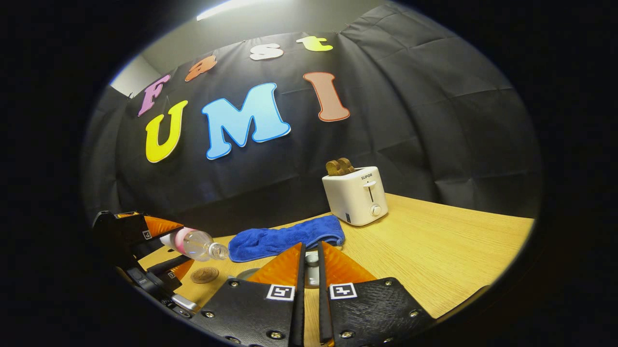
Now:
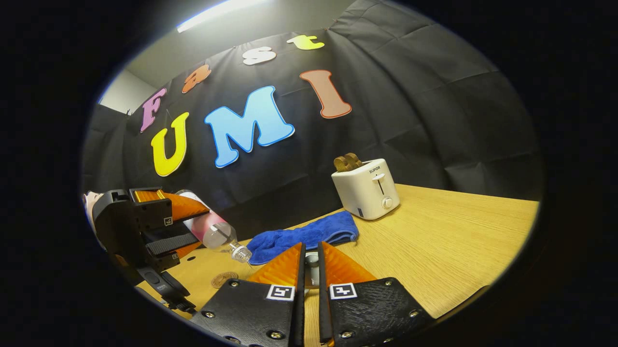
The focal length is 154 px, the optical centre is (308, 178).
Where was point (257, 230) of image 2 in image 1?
[242, 227]
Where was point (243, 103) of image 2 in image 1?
[242, 97]
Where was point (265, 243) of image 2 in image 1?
[249, 240]
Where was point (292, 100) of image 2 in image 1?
[292, 100]
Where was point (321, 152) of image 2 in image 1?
[314, 154]
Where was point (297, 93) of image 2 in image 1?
[297, 93]
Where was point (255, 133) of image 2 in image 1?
[251, 128]
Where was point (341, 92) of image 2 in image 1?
[341, 97]
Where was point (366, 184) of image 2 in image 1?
[356, 190]
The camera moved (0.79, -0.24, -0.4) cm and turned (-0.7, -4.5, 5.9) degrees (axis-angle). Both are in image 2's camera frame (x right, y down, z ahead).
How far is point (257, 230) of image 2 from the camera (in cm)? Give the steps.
Match in image 1: (242, 227)
Lens distortion: too large to triangulate
Depth ≈ 58.4 cm
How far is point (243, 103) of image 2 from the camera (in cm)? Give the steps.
Match in image 1: (242, 97)
Lens distortion: too large to triangulate
Depth ≈ 60.5 cm
